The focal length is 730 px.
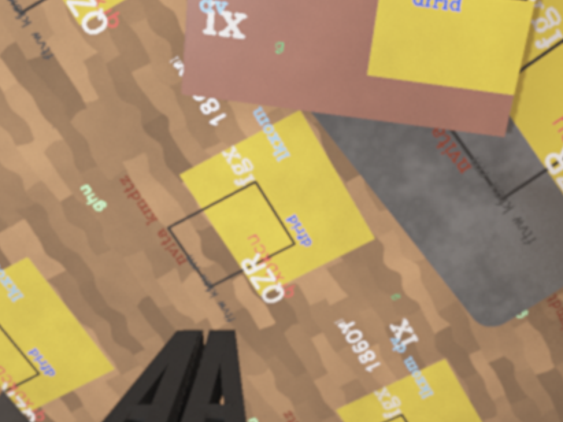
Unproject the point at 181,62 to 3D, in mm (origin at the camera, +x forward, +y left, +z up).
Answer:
(334, 45, 67)

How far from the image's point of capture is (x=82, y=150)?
353 mm

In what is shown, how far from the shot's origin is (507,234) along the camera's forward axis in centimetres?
35.5

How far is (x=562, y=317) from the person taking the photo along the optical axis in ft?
1.221

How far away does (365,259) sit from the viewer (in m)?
0.366

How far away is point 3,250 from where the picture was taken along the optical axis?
1.231 feet

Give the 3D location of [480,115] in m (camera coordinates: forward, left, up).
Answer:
(0.320, -0.089, 0.043)

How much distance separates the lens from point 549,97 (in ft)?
1.075

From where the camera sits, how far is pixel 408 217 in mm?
355

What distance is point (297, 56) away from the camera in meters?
0.316

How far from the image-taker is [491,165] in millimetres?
342
